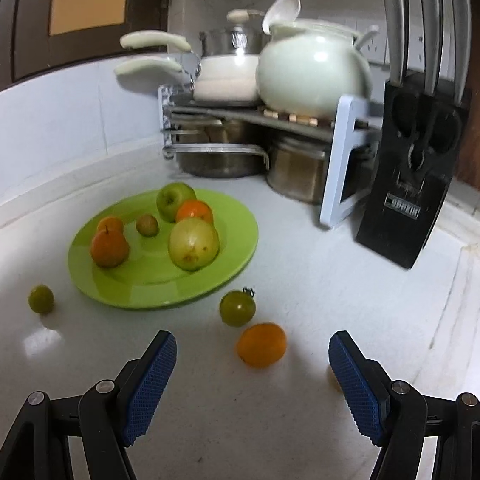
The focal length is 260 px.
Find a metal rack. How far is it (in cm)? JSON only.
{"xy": [342, 157], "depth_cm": 24.7}
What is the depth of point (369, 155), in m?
0.33
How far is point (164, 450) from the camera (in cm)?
12.5
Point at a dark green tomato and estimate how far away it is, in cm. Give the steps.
Position in the image: (236, 308)
Edges: (219, 312), (255, 304)
Apparent size = √((255 − 219)² + (312 − 304)²) = 37 px
Actual size ≈ 2.9 cm
Depth = focal length × actual size / apparent size = 260 × 2.9 / 37 = 20.4 cm
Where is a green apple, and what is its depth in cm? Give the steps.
Position in the image: (175, 199)
Edges: (159, 213), (187, 185)
Apparent size = √((187 − 159)² + (213 − 185)²) = 40 px
Actual size ≈ 4.7 cm
Depth = focal length × actual size / apparent size = 260 × 4.7 / 40 = 30.6 cm
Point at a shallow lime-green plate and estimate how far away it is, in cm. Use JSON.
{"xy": [232, 242], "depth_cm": 27.3}
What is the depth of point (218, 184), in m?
0.42
